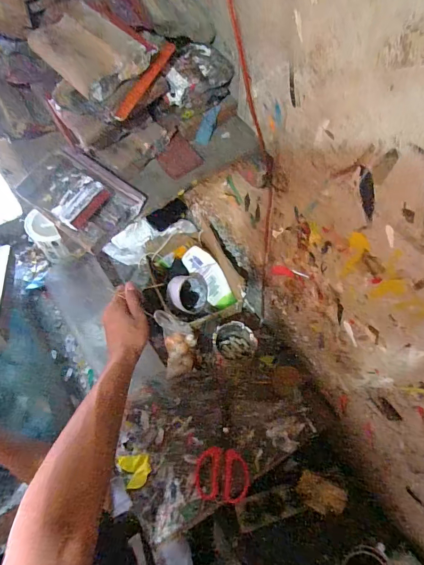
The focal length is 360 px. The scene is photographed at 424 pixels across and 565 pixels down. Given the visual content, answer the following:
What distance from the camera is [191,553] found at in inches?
43.25

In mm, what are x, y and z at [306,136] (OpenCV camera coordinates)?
(110, -171, 423)

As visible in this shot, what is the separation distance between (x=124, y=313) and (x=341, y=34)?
460 mm

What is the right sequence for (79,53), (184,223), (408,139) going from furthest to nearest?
(184,223) > (79,53) > (408,139)

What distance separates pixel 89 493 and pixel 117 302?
11.89 inches

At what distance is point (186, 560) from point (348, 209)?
3.827ft

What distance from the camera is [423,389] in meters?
0.458

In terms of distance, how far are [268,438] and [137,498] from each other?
0.262 m

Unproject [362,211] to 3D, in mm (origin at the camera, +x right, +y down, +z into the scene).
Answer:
(168, -79, 405)

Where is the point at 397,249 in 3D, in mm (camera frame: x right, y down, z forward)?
(199, -35, 388)

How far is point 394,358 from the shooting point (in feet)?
1.567

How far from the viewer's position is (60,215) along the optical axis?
435 mm

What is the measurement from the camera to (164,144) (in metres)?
0.494

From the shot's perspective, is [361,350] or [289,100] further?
[361,350]

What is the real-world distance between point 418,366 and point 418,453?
0.180 m

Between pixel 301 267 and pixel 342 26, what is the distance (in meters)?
0.329

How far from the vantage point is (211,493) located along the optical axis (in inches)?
24.68

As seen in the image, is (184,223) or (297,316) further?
(184,223)

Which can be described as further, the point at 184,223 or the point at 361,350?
the point at 184,223

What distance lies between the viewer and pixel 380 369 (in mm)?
518

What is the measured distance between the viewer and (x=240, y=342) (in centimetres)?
75.1

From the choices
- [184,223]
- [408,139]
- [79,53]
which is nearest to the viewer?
[408,139]

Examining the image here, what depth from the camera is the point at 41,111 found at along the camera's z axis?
1.675ft
